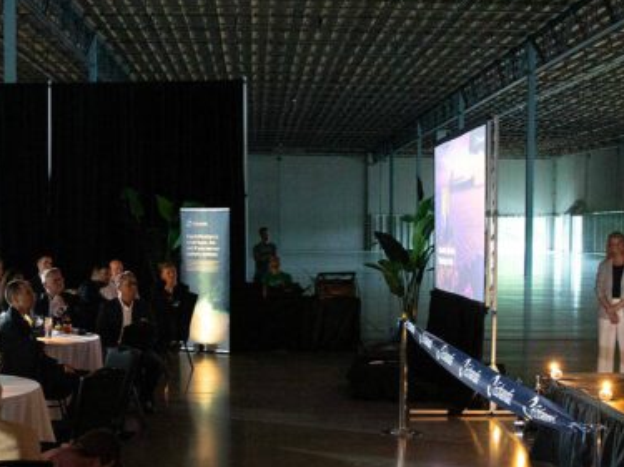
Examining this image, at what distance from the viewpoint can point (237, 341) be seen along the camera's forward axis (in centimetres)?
1385

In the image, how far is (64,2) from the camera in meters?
16.1

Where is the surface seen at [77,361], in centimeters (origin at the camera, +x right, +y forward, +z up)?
(-176, 784, -96)

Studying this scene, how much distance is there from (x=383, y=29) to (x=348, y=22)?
2.70ft

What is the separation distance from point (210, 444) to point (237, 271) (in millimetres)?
6565

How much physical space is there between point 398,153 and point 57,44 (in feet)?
65.0

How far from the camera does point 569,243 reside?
41734mm

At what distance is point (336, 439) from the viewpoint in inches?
301

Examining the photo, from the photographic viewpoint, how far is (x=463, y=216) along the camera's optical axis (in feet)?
27.9

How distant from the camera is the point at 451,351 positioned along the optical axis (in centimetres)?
566

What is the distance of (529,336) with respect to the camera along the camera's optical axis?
1417 cm

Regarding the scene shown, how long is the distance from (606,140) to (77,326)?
30.0m

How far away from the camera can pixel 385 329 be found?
53.6 ft

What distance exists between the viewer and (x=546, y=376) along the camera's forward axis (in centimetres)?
753

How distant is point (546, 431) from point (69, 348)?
3.46 m

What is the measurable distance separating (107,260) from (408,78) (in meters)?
11.5

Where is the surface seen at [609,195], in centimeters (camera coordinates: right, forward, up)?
(1007, 3795, 123)

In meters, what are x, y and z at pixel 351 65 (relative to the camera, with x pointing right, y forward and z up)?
(0.76, 21.95, 3.33)
